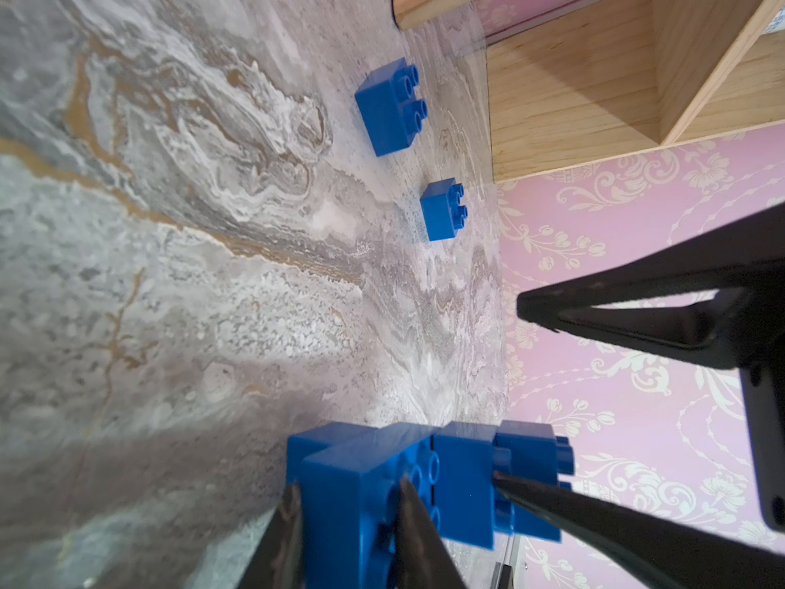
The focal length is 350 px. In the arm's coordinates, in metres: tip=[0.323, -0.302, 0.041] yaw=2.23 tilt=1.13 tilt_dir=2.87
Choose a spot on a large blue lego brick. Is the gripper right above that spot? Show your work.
Large blue lego brick: pixel (349, 477)
Where the gripper would land: (271, 477)
Gap right in the picture ≈ -0.010 m, ignoring height (the point only appears right of the landing spot because of the viewpoint)
Gap up in the picture ≈ 0.009 m
Picture right, in the arm's axes = (cos(yaw), sin(yaw)) = (cos(2.23), sin(2.23)) = (-0.612, 0.790)
Picture up, in the arm's axes = (-sin(yaw), cos(yaw)) = (-0.790, -0.612)
Move = gap right × picture right + gap up × picture up = -0.010 × (-0.612, 0.790) + 0.009 × (-0.790, -0.612) = (-0.001, -0.013) m
Target = tip + move = (0.323, -0.302) + (-0.001, -0.013) = (0.322, -0.315) m
Distance to move = √((-0.001)² + (-0.013)²) = 0.013 m
Lined up (within 0.02 m)? 0.013 < 0.02, so yes
